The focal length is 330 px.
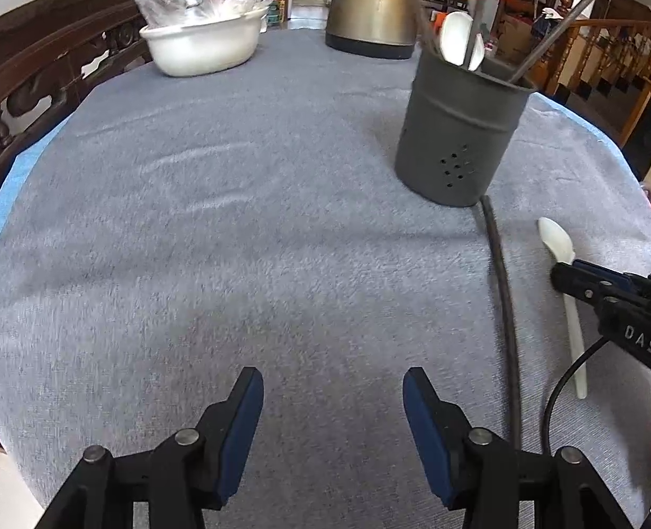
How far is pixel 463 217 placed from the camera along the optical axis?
21.1cm

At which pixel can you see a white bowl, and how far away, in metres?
(201, 42), 0.316 metres

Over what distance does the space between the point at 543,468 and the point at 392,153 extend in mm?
242

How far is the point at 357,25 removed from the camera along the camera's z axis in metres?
0.405

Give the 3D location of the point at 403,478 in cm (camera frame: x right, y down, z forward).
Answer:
(3.3, 8.9, 11.2)

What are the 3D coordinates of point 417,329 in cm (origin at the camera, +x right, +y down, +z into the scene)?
(4.6, 3.2, 15.7)

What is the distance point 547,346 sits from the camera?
154 mm

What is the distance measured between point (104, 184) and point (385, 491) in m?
0.278

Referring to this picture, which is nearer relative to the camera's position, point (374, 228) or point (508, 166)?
point (374, 228)

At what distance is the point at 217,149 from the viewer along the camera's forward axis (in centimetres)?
24.2

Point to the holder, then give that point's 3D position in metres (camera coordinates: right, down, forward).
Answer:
(457, 135), at (0.079, -0.080, 0.175)

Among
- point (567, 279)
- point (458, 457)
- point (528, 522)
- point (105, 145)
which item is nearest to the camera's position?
point (458, 457)

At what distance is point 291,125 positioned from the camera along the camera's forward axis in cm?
27.0

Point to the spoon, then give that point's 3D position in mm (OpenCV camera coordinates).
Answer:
[556,241], at (180, -22, 207)

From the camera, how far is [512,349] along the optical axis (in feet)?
0.491

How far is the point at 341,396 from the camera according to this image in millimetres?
134

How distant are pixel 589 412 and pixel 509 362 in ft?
0.224

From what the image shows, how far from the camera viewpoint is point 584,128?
0.375 m

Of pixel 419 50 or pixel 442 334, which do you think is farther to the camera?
pixel 419 50

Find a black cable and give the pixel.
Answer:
(548,411)

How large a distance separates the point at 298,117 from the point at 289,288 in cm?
18.7
